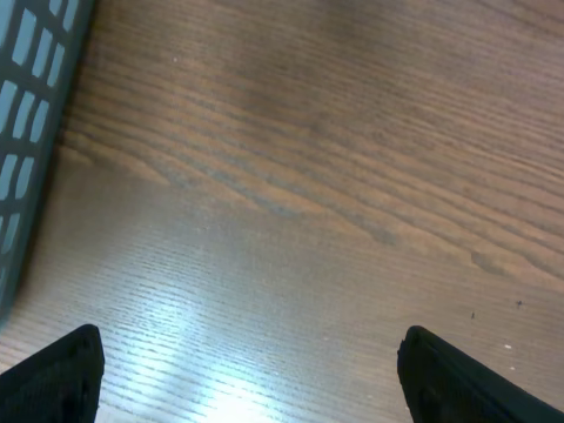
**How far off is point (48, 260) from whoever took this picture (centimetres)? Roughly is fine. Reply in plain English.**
Looks like 28 cm.

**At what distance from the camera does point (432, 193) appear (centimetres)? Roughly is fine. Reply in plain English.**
About 31 cm.

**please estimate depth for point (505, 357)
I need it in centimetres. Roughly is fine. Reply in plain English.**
32 cm.

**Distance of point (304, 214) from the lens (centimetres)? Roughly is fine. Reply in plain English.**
Somewhere near 30 cm.

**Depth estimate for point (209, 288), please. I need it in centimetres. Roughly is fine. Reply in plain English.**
It's 29 cm away.

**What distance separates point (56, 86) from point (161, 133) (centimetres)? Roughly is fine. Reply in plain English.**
Approximately 8 cm.

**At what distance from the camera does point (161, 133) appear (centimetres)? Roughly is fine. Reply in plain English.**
Estimated at 28 cm.

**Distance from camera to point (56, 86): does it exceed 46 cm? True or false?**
False.

